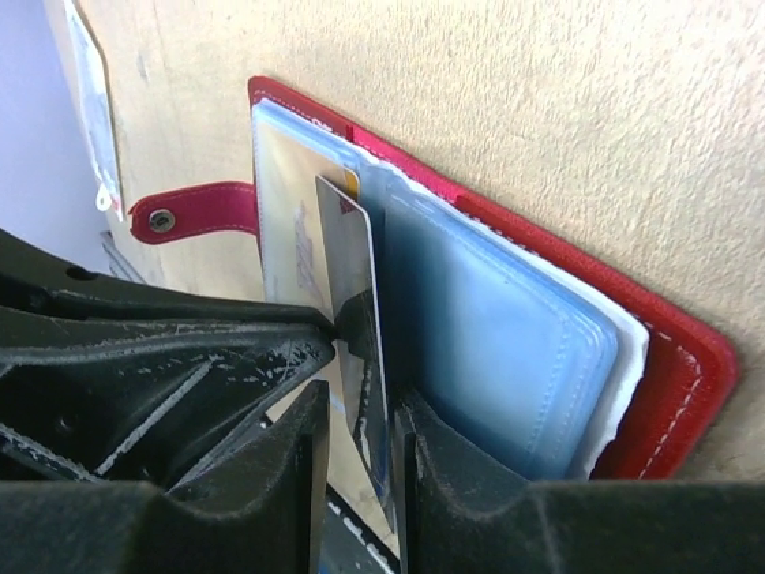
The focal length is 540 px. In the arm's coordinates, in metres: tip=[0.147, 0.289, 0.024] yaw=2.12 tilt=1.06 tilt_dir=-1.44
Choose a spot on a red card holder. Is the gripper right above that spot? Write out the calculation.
Red card holder: at (689, 378)
Going straight down, the gripper lands at: (364, 389)
Error right in the picture ≈ 0.074 m
Error up in the picture ≈ 0.044 m
Picture right, in the arm's axes = (cos(yaw), sin(yaw)) = (cos(2.12), sin(2.12)) = (-0.522, 0.853)
Picture up, in the arm's axes = (-sin(yaw), cos(yaw)) = (-0.853, -0.522)
Move = error right × picture right + error up × picture up = 0.074 × (-0.522, 0.853) + 0.044 × (-0.853, -0.522) = (-0.076, 0.040) m
New position = tip + move = (0.147, 0.289) + (-0.076, 0.040) = (0.071, 0.329) m
Length of the move = √((-0.076)² + 0.040²) = 0.086 m
Lined up (within 0.02 m)? 0.086 ≥ 0.02, so no
